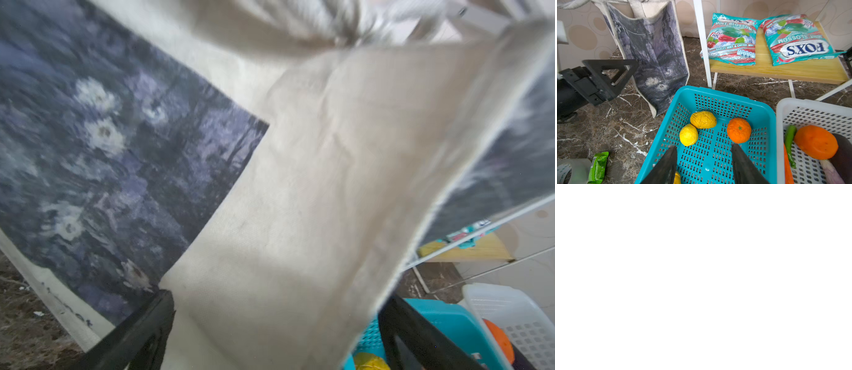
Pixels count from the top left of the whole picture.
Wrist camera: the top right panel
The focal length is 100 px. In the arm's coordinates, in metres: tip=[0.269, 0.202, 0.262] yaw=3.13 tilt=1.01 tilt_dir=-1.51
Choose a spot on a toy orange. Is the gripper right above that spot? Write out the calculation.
Toy orange: pixel (739, 130)
Spot straight below the gripper: (714, 154)
Error right in the picture ≈ 0.073 m
Error up in the picture ≈ 0.053 m
Picture right, in the arm's axes = (cos(yaw), sin(yaw)) = (cos(3.13), sin(3.13)) = (-1.000, 0.012)
Picture up, in the arm's axes = (-sin(yaw), cos(yaw)) = (-0.012, -1.000)
Move = error right × picture right + error up × picture up = 0.073 × (-1.000, 0.012) + 0.053 × (-0.012, -1.000) = (-0.074, -0.052) m
New position = tip + move = (0.269, 0.202) + (-0.074, -0.052) = (0.195, 0.150) m
Length of the move = √((-0.074)² + (-0.052)²) = 0.090 m
Lined up (within 0.02 m)? 0.090 ≥ 0.02, so no
